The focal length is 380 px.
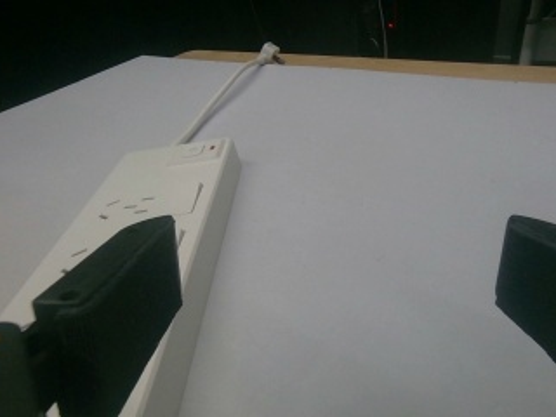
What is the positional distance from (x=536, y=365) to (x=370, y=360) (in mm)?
62

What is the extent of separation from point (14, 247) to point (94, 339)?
25.5 cm

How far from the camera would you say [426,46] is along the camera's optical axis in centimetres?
183.4

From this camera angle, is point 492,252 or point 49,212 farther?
point 49,212

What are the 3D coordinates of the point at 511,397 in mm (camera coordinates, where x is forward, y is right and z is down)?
(131, 84, 68)

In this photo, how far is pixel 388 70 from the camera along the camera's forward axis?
1.480 feet

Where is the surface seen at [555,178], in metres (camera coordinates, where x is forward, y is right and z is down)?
(0.220, 0.169, -0.019)

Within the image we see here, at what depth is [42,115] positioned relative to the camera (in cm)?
50.7

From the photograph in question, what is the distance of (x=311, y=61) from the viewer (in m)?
0.521

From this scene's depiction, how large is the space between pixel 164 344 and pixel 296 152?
19.2 centimetres

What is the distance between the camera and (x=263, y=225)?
0.238 m

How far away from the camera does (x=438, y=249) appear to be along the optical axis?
0.193 metres

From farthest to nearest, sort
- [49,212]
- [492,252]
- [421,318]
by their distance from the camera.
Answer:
[49,212], [492,252], [421,318]

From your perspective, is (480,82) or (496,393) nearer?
(496,393)

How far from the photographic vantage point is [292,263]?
0.206 meters

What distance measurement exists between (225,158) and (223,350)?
137mm

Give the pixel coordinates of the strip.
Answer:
(155, 209)

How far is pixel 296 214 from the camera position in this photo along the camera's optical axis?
0.787 feet
